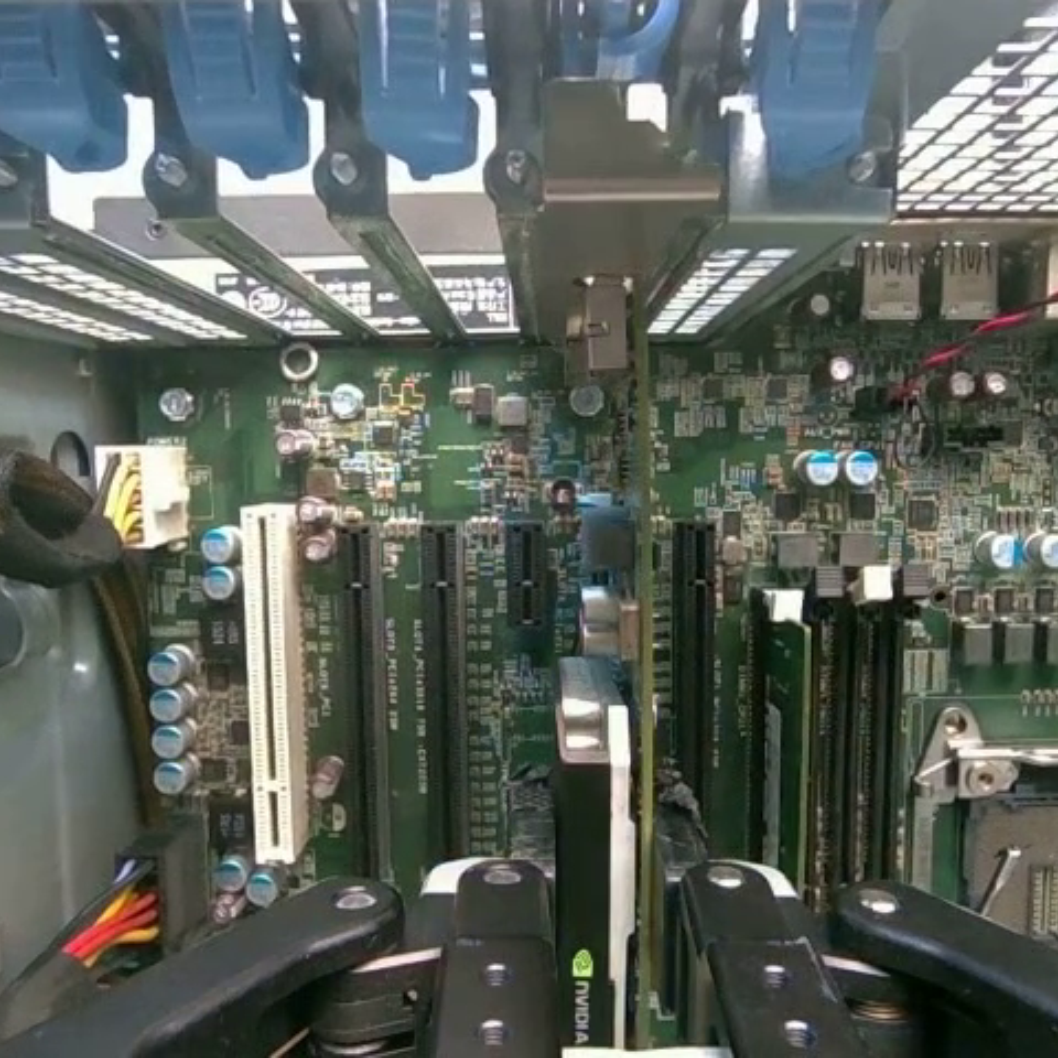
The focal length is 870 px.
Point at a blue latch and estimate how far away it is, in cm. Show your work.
Position in the image: (228, 91)
Edge pixels: (178, 101), (293, 71)
Size in the image = √((293 - 178)² + (101 - 71)²) = 119 px
Physical size ≈ 1.2 cm
Depth = focal length · physical size / size in the image = 870 · 1.2 / 119 = 8.8 cm
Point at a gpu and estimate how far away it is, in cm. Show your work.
Position in the image: (594, 847)
Edge pixels: (555, 851), (633, 849)
Size in the image = √((633 - 555)² + (851 - 849)²) = 78 px
Physical size ≈ 1.1 cm
Depth = focal length · physical size / size in the image = 870 · 1.1 / 78 = 12.3 cm
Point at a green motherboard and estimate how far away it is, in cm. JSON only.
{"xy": [404, 441], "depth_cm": 21.3}
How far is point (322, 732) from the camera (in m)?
0.217
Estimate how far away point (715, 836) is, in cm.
21.9
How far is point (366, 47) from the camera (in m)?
0.087
